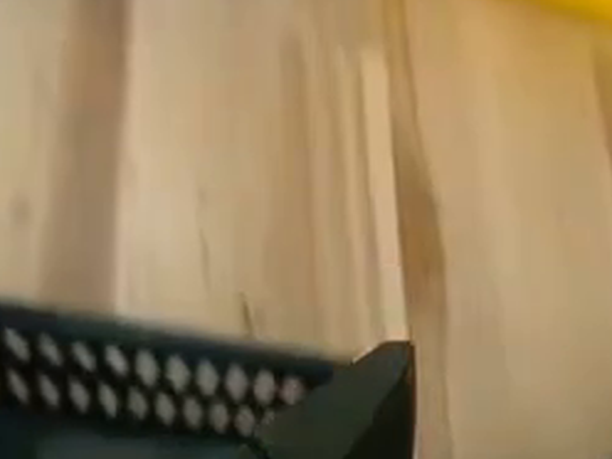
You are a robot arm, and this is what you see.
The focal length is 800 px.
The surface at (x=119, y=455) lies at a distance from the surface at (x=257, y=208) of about 8.5 centimeters.
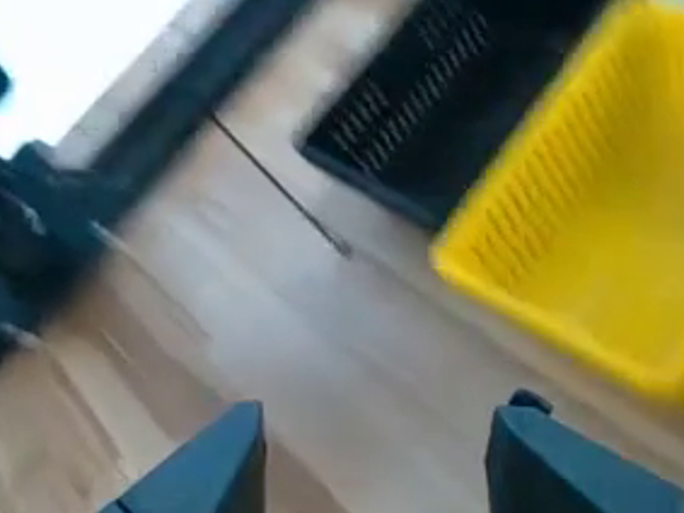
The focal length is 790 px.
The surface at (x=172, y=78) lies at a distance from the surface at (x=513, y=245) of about 42.7 centimeters.
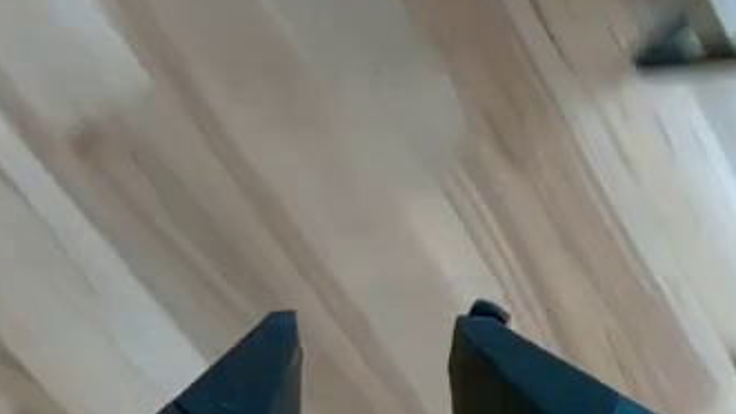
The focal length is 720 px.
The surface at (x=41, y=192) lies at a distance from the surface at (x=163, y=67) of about 5.5 centimeters.
